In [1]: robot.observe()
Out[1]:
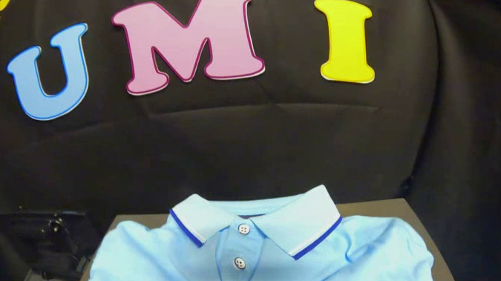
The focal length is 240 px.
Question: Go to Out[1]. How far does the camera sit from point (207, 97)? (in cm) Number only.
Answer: 59.1

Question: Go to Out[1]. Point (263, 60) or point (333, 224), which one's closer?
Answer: point (333, 224)

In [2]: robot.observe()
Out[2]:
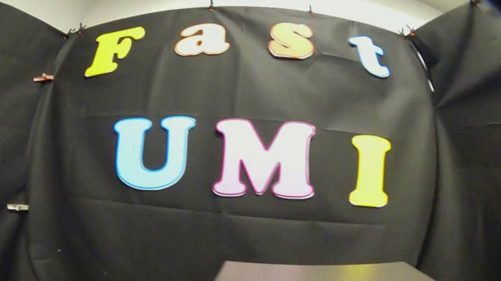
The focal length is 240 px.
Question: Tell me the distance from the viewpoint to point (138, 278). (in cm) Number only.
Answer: 68.4

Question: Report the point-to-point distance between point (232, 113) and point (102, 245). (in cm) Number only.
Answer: 75.5

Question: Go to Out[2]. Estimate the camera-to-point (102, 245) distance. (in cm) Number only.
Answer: 71.5

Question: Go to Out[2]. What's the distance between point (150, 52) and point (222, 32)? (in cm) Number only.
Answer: 32.2

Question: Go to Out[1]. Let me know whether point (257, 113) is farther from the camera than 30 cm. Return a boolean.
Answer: True

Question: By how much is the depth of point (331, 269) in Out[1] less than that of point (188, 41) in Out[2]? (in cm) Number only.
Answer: 80.9

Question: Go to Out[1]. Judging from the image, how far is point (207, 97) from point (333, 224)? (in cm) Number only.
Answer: 48.1

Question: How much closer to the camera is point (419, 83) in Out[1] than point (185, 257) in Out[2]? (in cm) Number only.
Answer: 17.2

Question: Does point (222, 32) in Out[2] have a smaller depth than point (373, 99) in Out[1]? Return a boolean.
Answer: False

